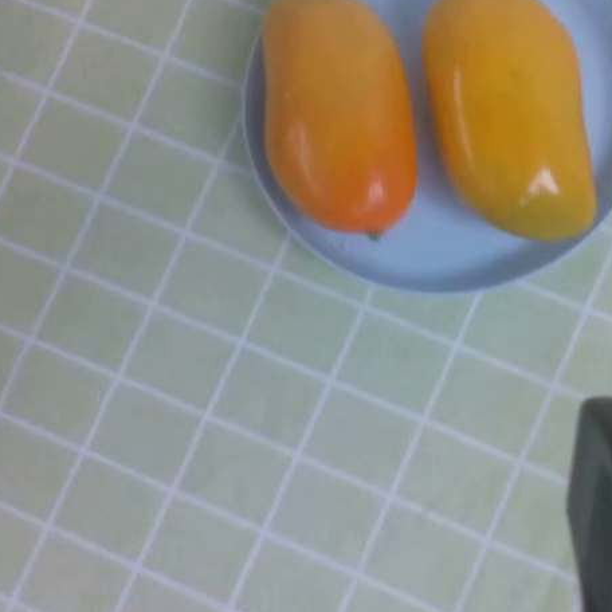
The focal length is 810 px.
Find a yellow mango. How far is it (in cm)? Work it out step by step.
Position in the image: (498, 55)
Endpoints: (433, 120), (581, 101)
Size in the image = √((581 − 433)² + (120 − 101)²) = 149 px
Physical size ≈ 6.6 cm
Distance from the camera = focal length × physical size / size in the image = 810 × 6.6 / 149 = 35.9 cm
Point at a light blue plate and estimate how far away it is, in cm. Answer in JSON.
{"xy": [440, 250], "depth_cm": 40.3}
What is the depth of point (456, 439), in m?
0.394
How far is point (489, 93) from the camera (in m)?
0.356
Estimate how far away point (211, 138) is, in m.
0.422
